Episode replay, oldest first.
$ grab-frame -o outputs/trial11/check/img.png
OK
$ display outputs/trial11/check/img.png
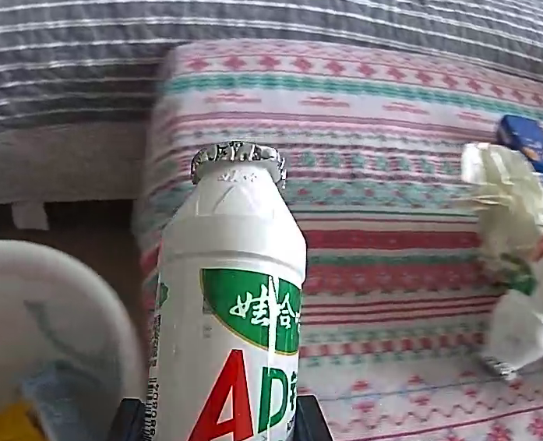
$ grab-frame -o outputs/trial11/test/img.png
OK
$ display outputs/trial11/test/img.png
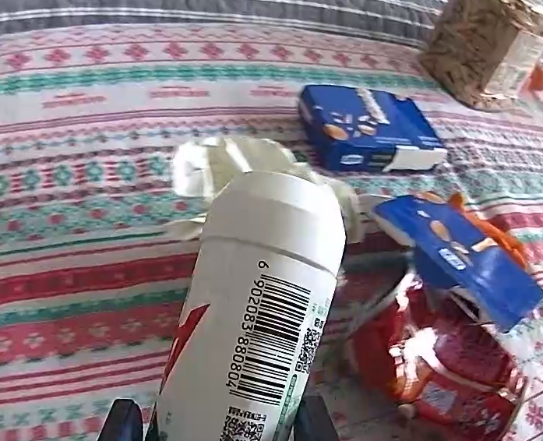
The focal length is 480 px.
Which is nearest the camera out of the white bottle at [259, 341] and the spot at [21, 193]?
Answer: the white bottle at [259, 341]
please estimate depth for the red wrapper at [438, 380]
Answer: 18.6 cm
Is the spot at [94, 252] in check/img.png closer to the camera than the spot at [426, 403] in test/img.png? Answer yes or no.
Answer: no
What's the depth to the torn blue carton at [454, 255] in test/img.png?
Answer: 21.5 cm
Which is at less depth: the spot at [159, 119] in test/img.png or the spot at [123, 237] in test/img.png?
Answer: the spot at [123, 237] in test/img.png
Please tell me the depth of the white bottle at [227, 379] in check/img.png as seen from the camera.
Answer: 9.5 cm
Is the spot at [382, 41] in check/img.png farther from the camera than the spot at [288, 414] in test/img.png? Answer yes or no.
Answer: yes
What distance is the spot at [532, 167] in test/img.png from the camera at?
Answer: 39.0 cm
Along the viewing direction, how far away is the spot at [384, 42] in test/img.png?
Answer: 46.8 cm
